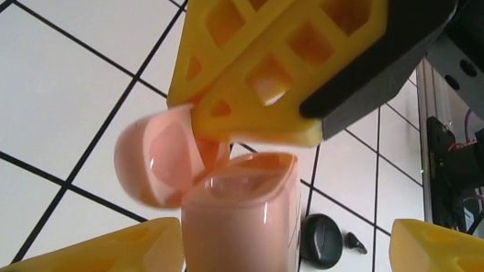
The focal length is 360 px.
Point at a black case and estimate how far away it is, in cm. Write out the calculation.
Pixel: (321, 237)
Endpoints: (319, 268), (324, 214)
Apparent span = √((324 − 319)² + (268 − 214)²) = 54 px
Actual span ≈ 4.7 cm
Depth = focal length × actual span ÷ apparent span = 360 × 4.7 ÷ 54 = 31.3 cm
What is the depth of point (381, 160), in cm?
47.6
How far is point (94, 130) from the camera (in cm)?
25.9
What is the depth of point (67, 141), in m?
0.245
